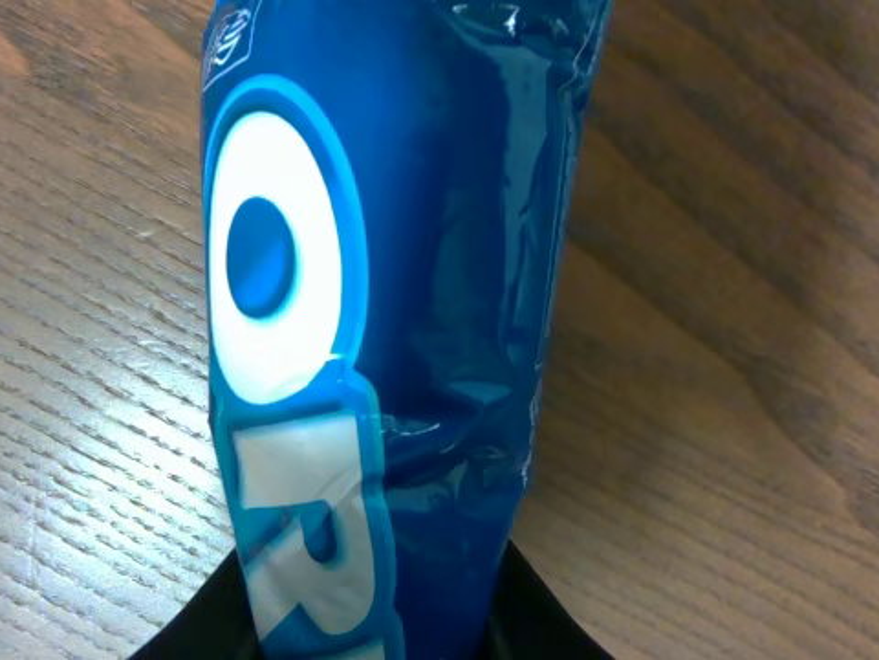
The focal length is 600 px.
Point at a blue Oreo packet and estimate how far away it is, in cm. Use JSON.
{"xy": [392, 112], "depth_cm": 5.7}
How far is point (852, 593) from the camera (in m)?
0.11
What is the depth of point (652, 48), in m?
0.10
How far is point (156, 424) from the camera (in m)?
0.10
